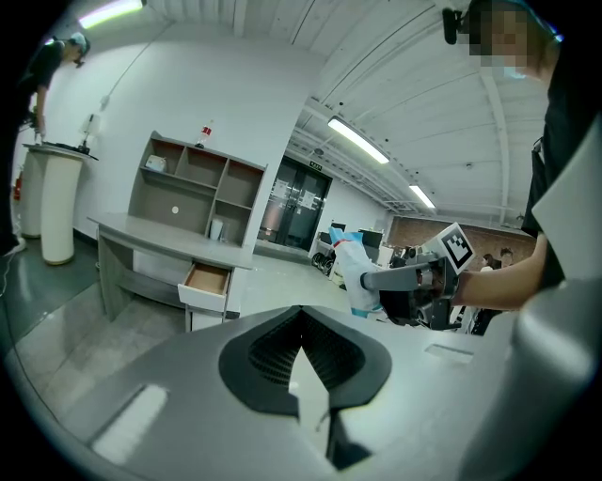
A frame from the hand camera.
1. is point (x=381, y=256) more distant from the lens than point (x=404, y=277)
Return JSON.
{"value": true}
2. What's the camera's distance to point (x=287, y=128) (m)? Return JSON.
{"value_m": 1.00}
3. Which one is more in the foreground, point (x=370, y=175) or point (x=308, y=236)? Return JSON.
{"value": "point (x=370, y=175)"}
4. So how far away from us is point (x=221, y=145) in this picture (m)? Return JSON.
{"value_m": 0.85}
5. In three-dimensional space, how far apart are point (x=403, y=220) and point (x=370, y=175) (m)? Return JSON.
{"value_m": 2.97}
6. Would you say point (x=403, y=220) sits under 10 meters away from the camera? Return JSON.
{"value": true}
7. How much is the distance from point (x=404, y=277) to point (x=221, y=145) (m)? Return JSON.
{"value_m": 1.23}
